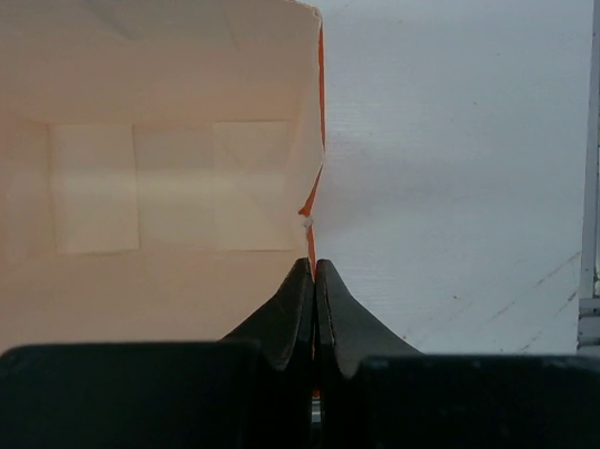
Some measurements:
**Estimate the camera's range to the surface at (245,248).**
Roughly 387 millimeters.

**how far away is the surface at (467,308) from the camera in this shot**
Roughly 401 millimeters.

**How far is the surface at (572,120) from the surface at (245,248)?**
Roughly 322 millimeters.

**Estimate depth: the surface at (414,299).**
Roughly 398 millimeters.

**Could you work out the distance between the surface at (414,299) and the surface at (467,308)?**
Roughly 51 millimeters.

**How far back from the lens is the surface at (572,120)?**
Roughly 392 millimeters.

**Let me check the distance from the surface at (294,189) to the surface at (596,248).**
Roughly 303 millimeters.

